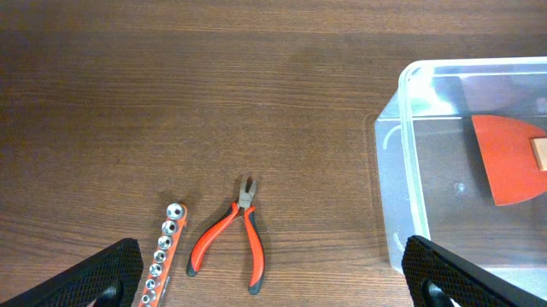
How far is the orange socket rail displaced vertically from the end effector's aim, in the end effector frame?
15.2cm down in the wrist view.
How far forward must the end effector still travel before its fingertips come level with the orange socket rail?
About 11.0cm along the axis.
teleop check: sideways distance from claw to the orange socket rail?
11.1cm left, more or less.
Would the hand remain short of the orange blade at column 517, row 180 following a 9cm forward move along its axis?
Yep
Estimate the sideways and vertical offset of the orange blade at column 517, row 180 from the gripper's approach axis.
It's 25.1cm right and 7.6cm down in the gripper's frame.
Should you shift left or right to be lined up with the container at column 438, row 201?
Right, no doubt.
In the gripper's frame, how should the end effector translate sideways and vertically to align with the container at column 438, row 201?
In the gripper's own frame, pointing the fingers straight at the container at column 438, row 201 calls for a shift of 17.3cm right and 10.1cm down.
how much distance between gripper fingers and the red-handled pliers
19.0cm.
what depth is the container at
Looks like 29.0cm.
